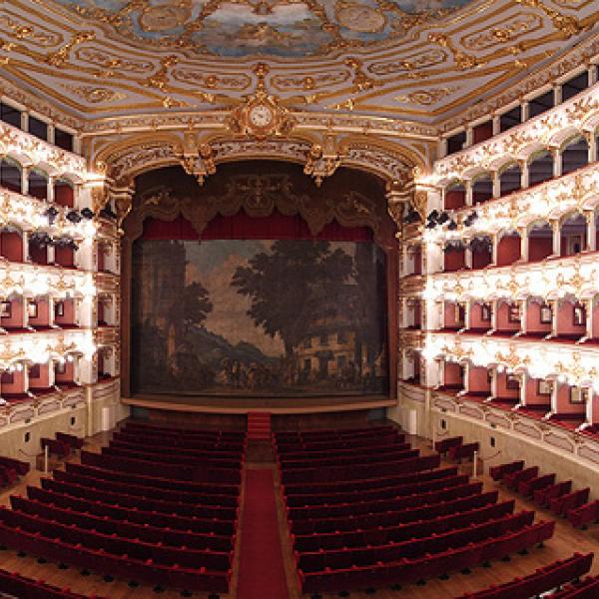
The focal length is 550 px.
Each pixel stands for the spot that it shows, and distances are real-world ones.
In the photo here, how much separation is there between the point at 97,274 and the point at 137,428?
5906mm

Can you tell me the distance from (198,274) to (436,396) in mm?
11357

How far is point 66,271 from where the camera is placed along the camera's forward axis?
18766 millimetres

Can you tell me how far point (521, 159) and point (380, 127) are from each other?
527cm

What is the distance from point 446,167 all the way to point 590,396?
377 inches

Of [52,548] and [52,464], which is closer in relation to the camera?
[52,548]

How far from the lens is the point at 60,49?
47.5 ft

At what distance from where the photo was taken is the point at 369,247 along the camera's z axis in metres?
24.2

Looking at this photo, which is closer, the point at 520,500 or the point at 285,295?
the point at 520,500

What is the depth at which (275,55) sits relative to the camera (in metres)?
15.4

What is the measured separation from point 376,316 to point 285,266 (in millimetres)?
4634

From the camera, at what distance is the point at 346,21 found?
43.8 ft

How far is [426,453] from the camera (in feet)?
60.6

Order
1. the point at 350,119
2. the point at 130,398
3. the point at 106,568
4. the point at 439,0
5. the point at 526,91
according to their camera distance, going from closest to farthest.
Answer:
1. the point at 106,568
2. the point at 439,0
3. the point at 526,91
4. the point at 350,119
5. the point at 130,398

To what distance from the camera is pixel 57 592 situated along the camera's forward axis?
7773mm

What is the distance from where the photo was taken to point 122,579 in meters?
9.55

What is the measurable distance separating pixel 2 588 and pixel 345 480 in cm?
823

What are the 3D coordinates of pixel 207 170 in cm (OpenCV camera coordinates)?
(-357, -499, 2106)

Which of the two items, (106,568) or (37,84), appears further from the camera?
(37,84)

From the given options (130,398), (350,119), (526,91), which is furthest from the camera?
(130,398)

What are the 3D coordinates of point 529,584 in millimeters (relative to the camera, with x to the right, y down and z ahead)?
(3436, 4256, 8141)

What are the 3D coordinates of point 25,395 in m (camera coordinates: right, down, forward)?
(-8.45, 2.97, 16.81)

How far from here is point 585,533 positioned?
1159 cm
